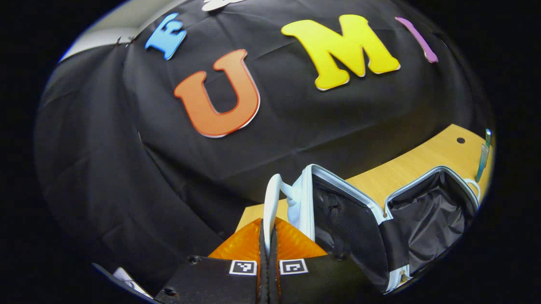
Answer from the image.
I want to know how far pixel (x=327, y=85) is from the camera. (Unit: m)
0.385 m.
Find the distance between pixel (x=371, y=176) and the camera. (Unit: m)
0.433 m.
how about pixel (x=307, y=129), is it farther than 0.2 m from the camera
Return a boolean.
True
I'm trying to figure out how much farther back pixel (x=367, y=171) is than pixel (x=389, y=78). Any idea, in m?
0.134 m.
Can you tell how far pixel (x=198, y=44) is from the camera, in m?
0.387 m.
